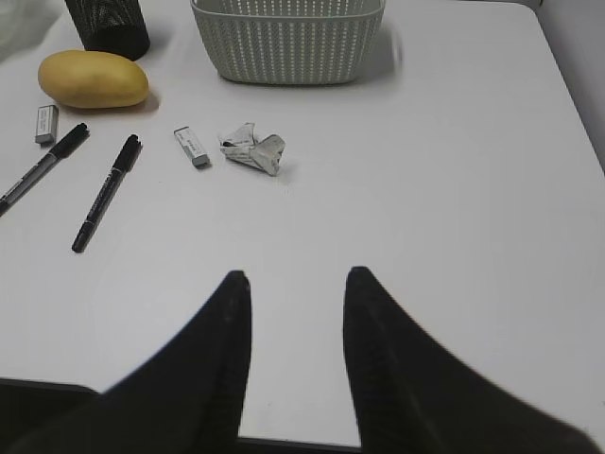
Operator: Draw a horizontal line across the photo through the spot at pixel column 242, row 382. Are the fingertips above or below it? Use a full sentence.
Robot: In the photo, the fingertips are above the spot at pixel column 242, row 382.
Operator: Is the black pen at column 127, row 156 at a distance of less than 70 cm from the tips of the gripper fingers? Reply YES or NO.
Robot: YES
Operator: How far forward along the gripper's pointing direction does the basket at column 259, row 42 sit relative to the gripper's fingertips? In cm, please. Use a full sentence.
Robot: The basket at column 259, row 42 lies ahead of the gripper tips, along the gripper axis, by 41.3 cm.
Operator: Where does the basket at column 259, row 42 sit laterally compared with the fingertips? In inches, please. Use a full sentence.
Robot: The arm's lateral step to align the jaws with the basket at column 259, row 42 is 1.3 in left.
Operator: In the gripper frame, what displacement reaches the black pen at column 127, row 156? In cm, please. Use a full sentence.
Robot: The TCP reaches the black pen at column 127, row 156 after a tool-frame translation of 16.3 cm left, 6.8 cm down and 34.2 cm forward.
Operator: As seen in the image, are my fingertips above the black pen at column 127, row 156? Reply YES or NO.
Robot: NO.
